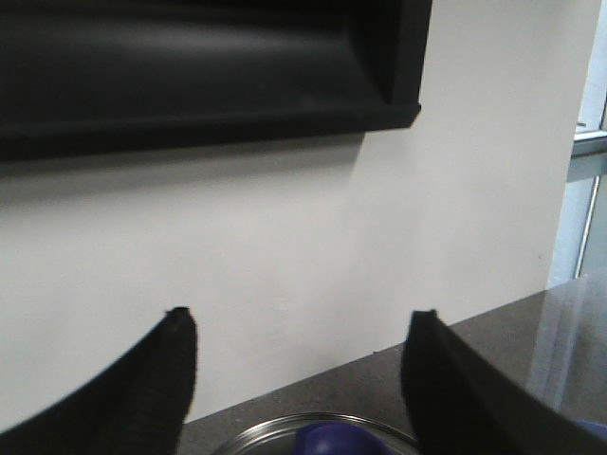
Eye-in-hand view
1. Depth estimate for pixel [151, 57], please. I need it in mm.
331 millimeters
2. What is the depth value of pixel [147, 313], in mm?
430 millimeters
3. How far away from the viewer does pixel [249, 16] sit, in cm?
36.7 centimeters
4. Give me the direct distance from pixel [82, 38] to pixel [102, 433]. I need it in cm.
30.8 centimeters
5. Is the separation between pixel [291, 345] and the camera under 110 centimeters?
yes
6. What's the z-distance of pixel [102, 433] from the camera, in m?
0.065 meters
